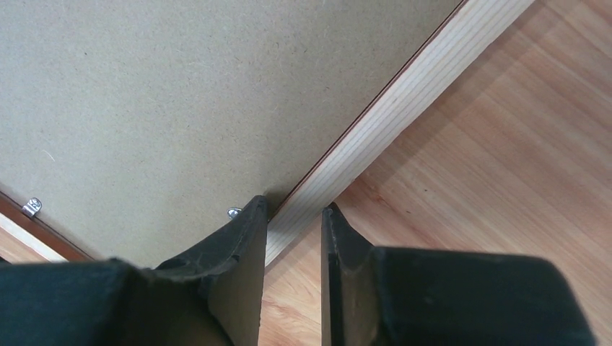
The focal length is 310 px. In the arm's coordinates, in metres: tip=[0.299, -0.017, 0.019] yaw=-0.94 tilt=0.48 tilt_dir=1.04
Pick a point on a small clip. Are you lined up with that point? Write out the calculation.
Small clip: at (32, 207)
Spot straight below the gripper: (290, 208)
Error right in the picture: about -0.181 m
Error up in the picture: about -0.025 m
Picture right, in the arm's axes = (cos(yaw), sin(yaw)) = (cos(-0.94), sin(-0.94)) = (0.590, -0.808)
Picture up, in the arm's axes = (-sin(yaw), cos(yaw)) = (0.808, 0.590)
Move = error right * picture right + error up * picture up = -0.181 * (0.590, -0.808) + (-0.025) * (0.808, 0.590) = (-0.127, 0.131) m
Target = tip + move = (0.299, -0.017) + (-0.127, 0.131) = (0.172, 0.114) m
Distance to move = sqrt((-0.127)^2 + 0.131^2) = 0.182 m
Lined up (within 0.02 m)? 0.182 >= 0.02, so no
